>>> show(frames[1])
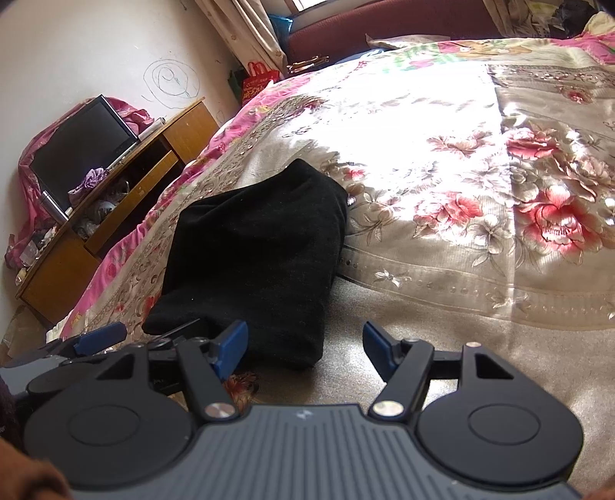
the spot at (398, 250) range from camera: 26.6 cm
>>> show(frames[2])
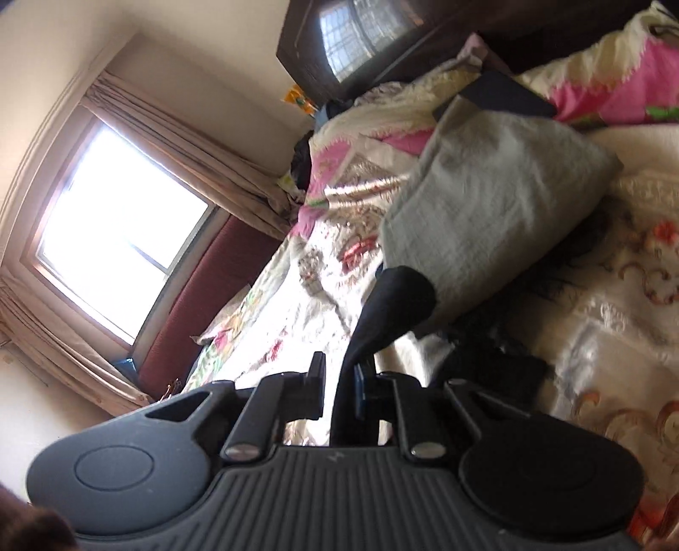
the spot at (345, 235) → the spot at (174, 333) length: 193.9 cm
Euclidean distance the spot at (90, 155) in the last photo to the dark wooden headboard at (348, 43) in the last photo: 233.0 cm
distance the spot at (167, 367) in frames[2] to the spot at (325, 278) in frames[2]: 204.6 cm
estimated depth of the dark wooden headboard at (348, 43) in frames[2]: 78.3 cm
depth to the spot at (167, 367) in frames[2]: 211.5 cm
